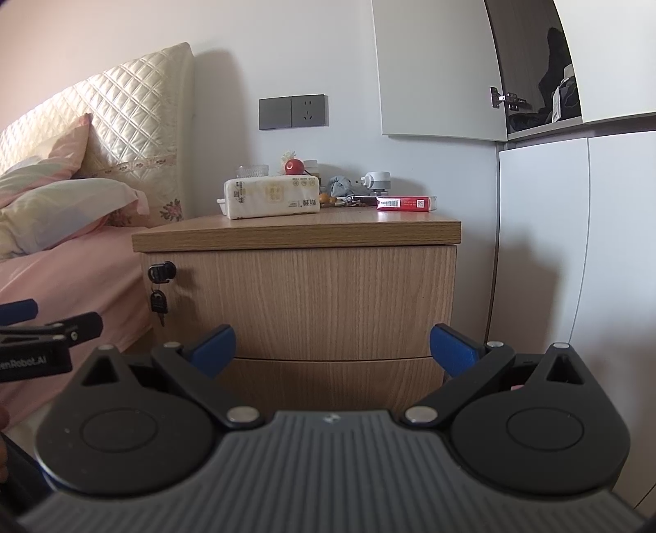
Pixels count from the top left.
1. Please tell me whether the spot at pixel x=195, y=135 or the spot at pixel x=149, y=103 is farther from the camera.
the spot at pixel x=195, y=135
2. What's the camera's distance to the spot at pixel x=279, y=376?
36.0 cm
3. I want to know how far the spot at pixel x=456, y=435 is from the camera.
4.7 cm
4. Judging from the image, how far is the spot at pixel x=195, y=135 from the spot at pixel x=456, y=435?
85.0 cm
